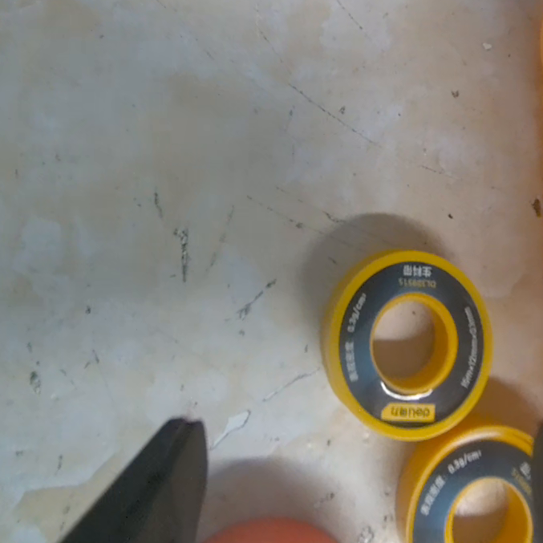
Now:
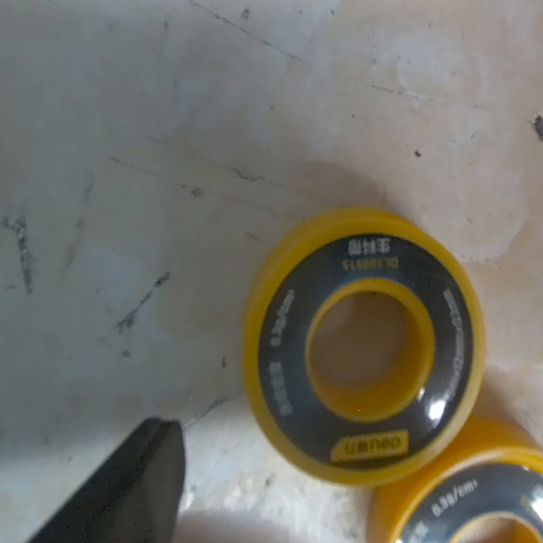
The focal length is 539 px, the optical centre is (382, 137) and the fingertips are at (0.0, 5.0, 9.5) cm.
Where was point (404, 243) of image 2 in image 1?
[441, 272]
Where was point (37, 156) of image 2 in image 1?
[200, 190]
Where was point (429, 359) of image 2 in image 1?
[453, 355]
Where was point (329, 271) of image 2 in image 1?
[390, 284]
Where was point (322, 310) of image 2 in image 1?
[383, 309]
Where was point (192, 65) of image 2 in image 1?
[305, 140]
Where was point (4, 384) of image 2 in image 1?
[160, 343]
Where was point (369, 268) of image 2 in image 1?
[416, 285]
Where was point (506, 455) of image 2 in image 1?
[503, 435]
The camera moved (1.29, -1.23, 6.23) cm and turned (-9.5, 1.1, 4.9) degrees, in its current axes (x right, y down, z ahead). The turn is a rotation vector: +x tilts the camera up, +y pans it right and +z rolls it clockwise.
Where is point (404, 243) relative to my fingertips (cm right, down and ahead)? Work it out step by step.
In image 1: (441, 272)
Lens distortion: small, but non-square pixels can throw off triangulation
Depth ≈ 11.9 cm
Right of the camera = (x - centre x) × depth / focal length = (404 - 382) × 11.9 / 539 = 0.5 cm
Down from the camera = (y - centre y) × depth / focal length = (243 - 137) × 11.9 / 539 = 2.3 cm
Offset = (right, down, depth) - fingertips = (0.5, 2.3, 11.9) - (0.0, 5.0, 9.5) = (0.5, -2.7, 2.4) cm
Between the fingers? no
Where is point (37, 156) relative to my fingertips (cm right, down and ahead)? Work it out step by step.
In image 1: (200, 190)
Lens distortion: small
Without the rotation = (200, 190) rotated by (9.5, -1.1, -4.9) degrees = (191, 116)
Shift in x = 191 - 37 = 154 px
Pixels from centre = 191 - 382 = -191 px
Depth = (focal length × move right - pixels from centre × move ahead) / shift = (539 × 1.29 - (-191) × 6.23) / 154 = (695.31 - (-1189.93)) / 154 = 1885.24 / 154 = 12.2 cm
Right of the camera = (x - centre x) × depth / focal length = (37 - 382) × 12.2 / 539 = -7.8 cm
Down from the camera = (y - centre y) × depth / focal length = (156 - 137) × 12.2 / 539 = 0.4 cm
Offset = (right, down, depth) - fingertips = (-7.8, 0.4, 12.2) - (0.0, 5.0, 9.5) = (-7.8, -4.6, 2.7) cm
Between the fingers? no
